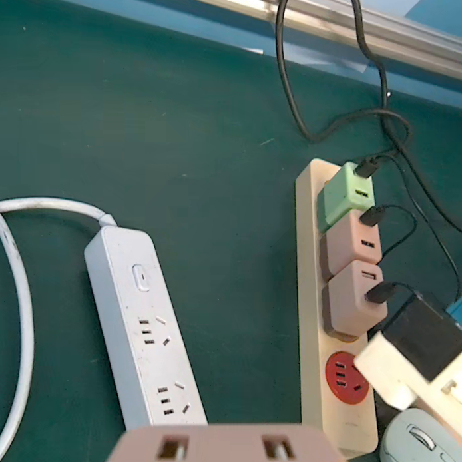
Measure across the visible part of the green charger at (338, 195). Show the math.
True span ≈ 4.6 cm
Edges: (318, 205), (371, 179)
Span in the image = √((371 − 318)² + (205 − 179)²) = 59 px
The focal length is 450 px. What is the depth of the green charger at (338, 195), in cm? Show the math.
Depth = focal length × true span ÷ span in the image = 450 × 4.6 ÷ 59 = 35.1 cm
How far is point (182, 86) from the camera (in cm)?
43.0
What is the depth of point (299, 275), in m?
0.38
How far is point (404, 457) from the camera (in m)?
0.32
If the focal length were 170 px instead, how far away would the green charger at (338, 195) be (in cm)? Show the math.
Depth = focal length × true span ÷ span in the image = 170 × 4.6 ÷ 59 = 13.3 cm
